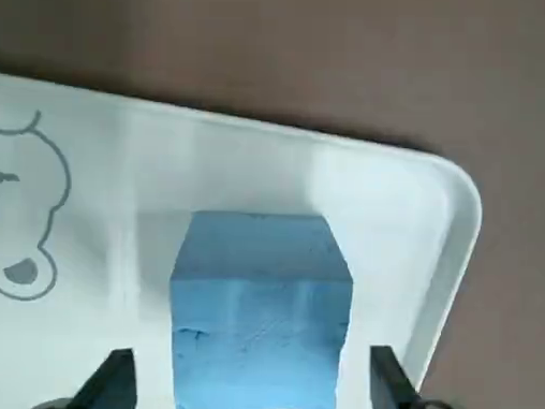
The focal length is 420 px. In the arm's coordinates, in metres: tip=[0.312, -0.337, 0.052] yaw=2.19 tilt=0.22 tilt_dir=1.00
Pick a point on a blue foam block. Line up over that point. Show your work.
Blue foam block: pixel (260, 308)
Going straight down, the gripper lands at: (256, 342)
Gap right in the picture ~ 0.002 m
Gap up in the picture ~ 0.015 m
Picture right, in the arm's axes = (cos(yaw), sin(yaw)) = (cos(2.19), sin(2.19)) = (-0.580, 0.814)
Picture up, in the arm's axes = (-sin(yaw), cos(yaw)) = (-0.814, -0.580)
Move = gap right * picture right + gap up * picture up = 0.002 * (-0.580, 0.814) + 0.015 * (-0.814, -0.580) = (-0.013, -0.007) m
New position = tip + move = (0.312, -0.337) + (-0.013, -0.007) = (0.299, -0.344) m
Distance to move = sqrt((-0.013)**2 + (-0.007)**2) = 0.015 m
Lined up before the move (within 0.02 m)? 0.015 < 0.02, so yes
